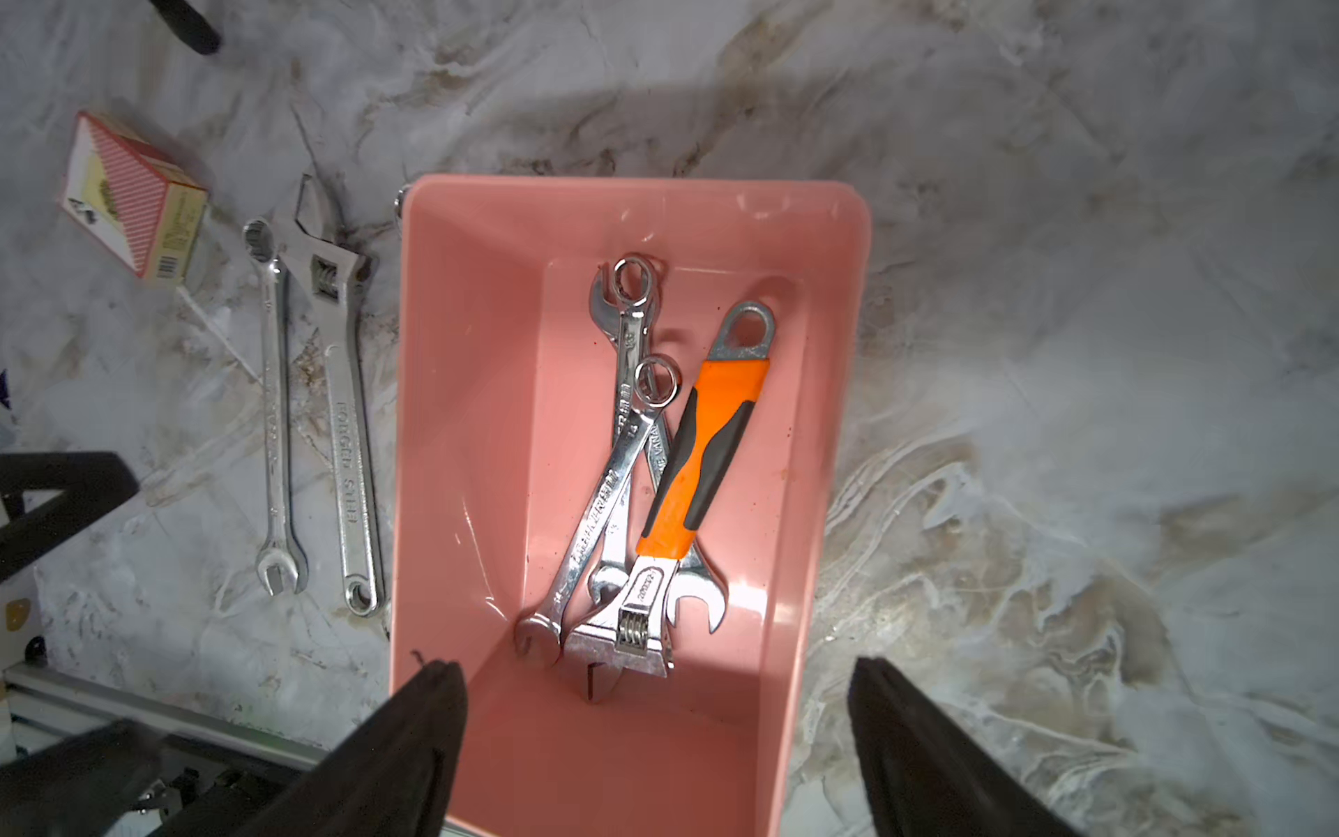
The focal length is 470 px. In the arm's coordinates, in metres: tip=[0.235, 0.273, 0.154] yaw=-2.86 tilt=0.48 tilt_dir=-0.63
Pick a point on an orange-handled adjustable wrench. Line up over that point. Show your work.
Orange-handled adjustable wrench: at (707, 451)
Going straight down, the gripper lands at: (749, 505)
Gap right in the picture ≈ -0.016 m
Gap up in the picture ≈ 0.027 m
Picture right, in the arm's axes = (cos(yaw), sin(yaw)) = (cos(-2.86), sin(-2.86)) = (-0.961, -0.278)
Picture up, in the arm's axes = (-sin(yaw), cos(yaw)) = (0.278, -0.961)
Move = gap right × picture right + gap up × picture up = -0.016 × (-0.961, -0.278) + 0.027 × (0.278, -0.961) = (0.023, -0.021) m
New position = tip + move = (0.235, 0.273) + (0.023, -0.021) = (0.258, 0.252) m
Length of the move = √(0.023² + (-0.021)²) = 0.031 m
Already lined up (within 0.02 m)? 0.031 ≥ 0.02, so no
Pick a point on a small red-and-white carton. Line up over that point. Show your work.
Small red-and-white carton: at (133, 195)
Going straight down, the gripper lands at: (749, 505)
Gap right in the picture ≈ -0.386 m
Gap up in the picture ≈ 0.159 m
Picture right, in the arm's axes = (cos(yaw), sin(yaw)) = (cos(-2.86), sin(-2.86)) = (-0.961, -0.278)
Picture up, in the arm's axes = (-sin(yaw), cos(yaw)) = (0.278, -0.961)
Move = gap right × picture right + gap up × picture up = -0.386 × (-0.961, -0.278) + 0.159 × (0.278, -0.961) = (0.415, -0.045) m
New position = tip + move = (0.235, 0.273) + (0.415, -0.045) = (0.650, 0.228) m
Length of the move = √(0.415² + (-0.045)²) = 0.417 m
Already lined up (within 0.02 m)? 0.417 ≥ 0.02, so no
